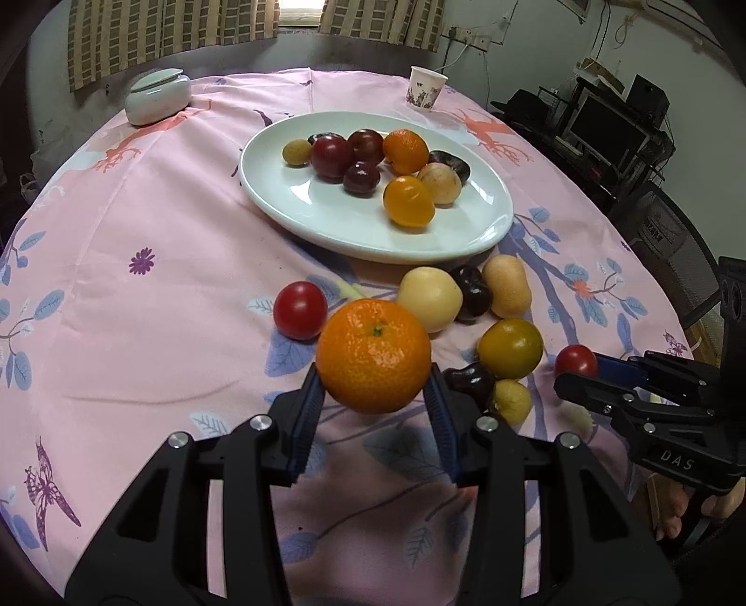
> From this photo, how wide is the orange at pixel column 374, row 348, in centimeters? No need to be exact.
4 cm.
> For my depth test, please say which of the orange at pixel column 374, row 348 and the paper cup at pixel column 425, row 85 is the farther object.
The paper cup.
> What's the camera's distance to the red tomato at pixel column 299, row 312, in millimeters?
145 mm.
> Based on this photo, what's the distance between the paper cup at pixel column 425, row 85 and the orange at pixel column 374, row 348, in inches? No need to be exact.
20 in.
